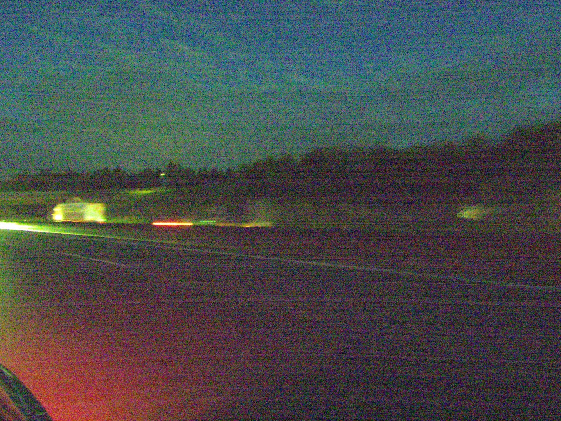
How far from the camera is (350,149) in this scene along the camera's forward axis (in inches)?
1891

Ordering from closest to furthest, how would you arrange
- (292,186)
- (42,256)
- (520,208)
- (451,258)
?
(451,258)
(42,256)
(520,208)
(292,186)

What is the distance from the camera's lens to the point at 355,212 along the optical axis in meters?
38.9

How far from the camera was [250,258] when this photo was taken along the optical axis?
11.5m

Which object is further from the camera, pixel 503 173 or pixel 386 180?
pixel 386 180

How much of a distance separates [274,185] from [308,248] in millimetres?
36681

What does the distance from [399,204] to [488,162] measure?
913cm

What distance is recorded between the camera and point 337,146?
4572cm

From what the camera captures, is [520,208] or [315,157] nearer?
[520,208]

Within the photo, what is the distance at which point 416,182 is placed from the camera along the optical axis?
120ft

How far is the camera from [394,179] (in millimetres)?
37266

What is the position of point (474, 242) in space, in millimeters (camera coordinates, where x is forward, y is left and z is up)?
(8463, -4767, -772)

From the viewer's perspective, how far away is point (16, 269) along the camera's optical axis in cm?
1007

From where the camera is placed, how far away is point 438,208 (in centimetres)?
3340

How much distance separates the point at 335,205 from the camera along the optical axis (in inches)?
1654

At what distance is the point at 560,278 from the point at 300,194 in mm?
39484

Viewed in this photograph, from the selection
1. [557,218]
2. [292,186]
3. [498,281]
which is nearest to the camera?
[498,281]

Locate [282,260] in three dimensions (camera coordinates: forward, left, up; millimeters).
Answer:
(10843, -73, -1492)

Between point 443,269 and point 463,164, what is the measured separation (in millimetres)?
29937

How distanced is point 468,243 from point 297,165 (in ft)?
150

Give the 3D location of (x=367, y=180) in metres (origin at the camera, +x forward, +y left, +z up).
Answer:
(39.80, -9.95, 3.35)

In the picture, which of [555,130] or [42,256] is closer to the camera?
[42,256]

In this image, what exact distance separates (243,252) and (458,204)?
26.5 metres
